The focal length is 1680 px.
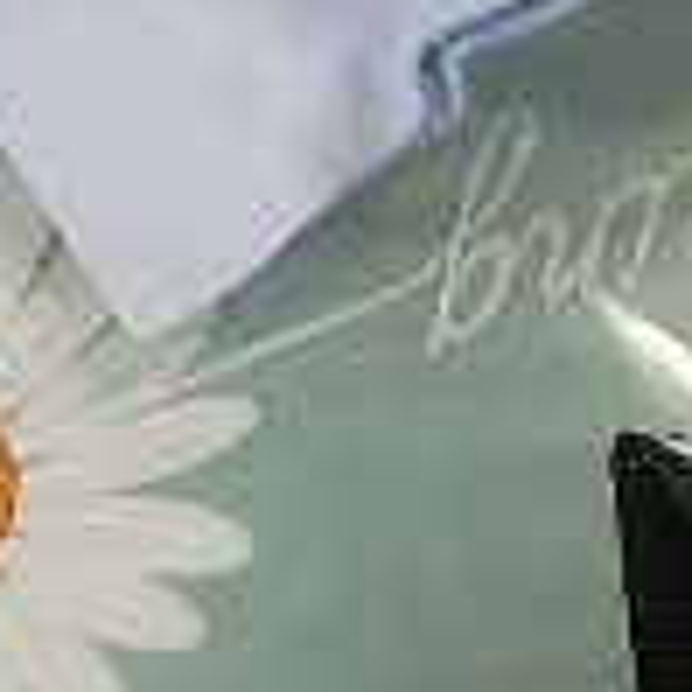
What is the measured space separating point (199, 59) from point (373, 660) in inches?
4.73

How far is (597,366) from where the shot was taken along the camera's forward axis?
0.311m

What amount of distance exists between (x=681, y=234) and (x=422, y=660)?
3.68 inches

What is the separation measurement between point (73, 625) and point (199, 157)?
3.39 inches

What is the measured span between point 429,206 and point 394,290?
0.052 ft

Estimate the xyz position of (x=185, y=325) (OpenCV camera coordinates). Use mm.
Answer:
(-27, -4, 282)

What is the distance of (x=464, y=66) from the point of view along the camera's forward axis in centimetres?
28.1

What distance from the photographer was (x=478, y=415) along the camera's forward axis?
30.6 centimetres

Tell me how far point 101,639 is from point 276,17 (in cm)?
11.3

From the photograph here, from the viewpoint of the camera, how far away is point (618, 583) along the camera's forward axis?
12.98 inches

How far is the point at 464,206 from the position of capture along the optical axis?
290mm

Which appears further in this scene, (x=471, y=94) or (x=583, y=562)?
(x=583, y=562)

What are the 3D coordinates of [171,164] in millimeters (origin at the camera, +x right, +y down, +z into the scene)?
(-28, -30, 272)

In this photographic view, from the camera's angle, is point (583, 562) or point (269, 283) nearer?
point (269, 283)

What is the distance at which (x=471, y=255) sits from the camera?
294 mm

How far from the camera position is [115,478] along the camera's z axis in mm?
288

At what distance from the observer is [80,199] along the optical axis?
0.883 feet

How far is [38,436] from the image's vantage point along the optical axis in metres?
0.281

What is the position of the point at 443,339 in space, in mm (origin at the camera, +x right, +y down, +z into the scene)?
(17, -1, 298)
